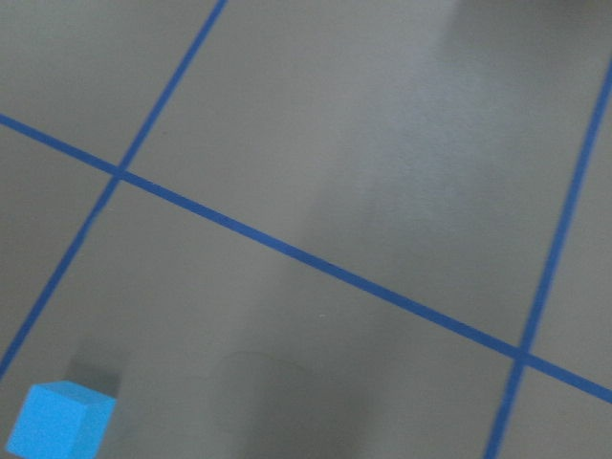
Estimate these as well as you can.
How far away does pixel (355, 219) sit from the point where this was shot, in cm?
I'd say 41.2 cm.
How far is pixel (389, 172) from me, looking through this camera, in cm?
Its depth is about 42.2 cm.
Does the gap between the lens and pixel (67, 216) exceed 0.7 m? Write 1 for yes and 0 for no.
0
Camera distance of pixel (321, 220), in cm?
Looks like 41.3 cm.
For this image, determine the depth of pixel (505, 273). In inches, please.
Depth: 15.5 in.
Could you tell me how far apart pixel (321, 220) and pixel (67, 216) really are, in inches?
roughly 9.7 in
